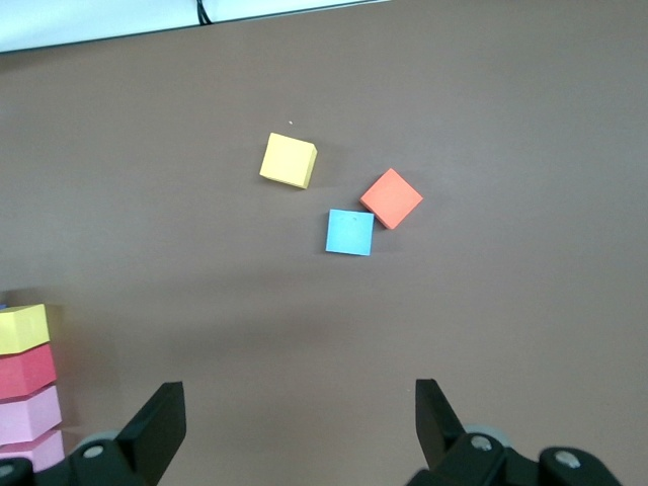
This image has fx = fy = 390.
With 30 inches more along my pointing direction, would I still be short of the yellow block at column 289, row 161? no
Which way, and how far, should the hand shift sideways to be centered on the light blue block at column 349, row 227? right by 1.8 inches
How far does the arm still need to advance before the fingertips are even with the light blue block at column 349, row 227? 15.2 inches
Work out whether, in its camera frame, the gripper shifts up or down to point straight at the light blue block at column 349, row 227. up
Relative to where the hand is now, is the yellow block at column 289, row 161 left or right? left
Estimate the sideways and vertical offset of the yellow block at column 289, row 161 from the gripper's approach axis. left by 1.5 inches / up by 5.1 inches
